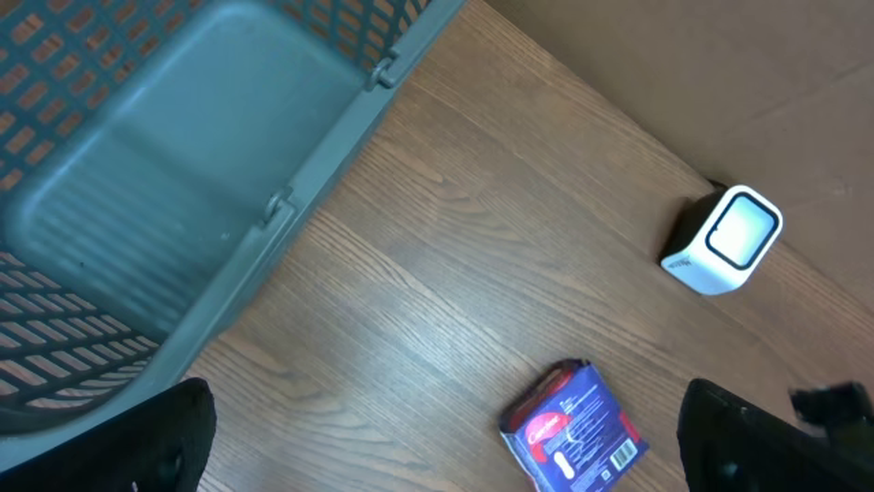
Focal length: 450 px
- the package lateral displacement from the gripper axis: 14.2 cm to the right
- Wrist-cam up/down from the tool axis toward the package: down
